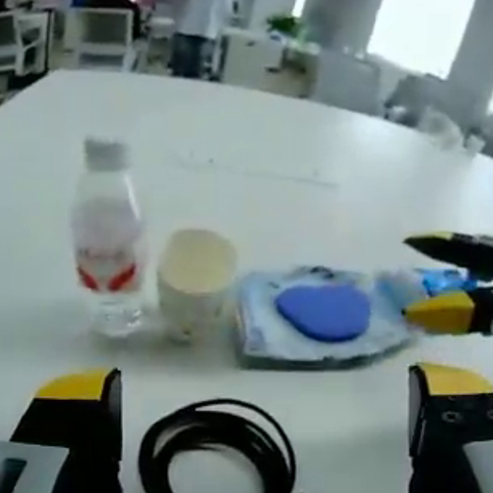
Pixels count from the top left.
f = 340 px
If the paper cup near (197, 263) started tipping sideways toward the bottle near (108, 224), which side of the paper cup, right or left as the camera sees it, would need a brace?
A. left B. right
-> A.
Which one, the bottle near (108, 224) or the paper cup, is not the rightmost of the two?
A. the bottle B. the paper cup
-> A.
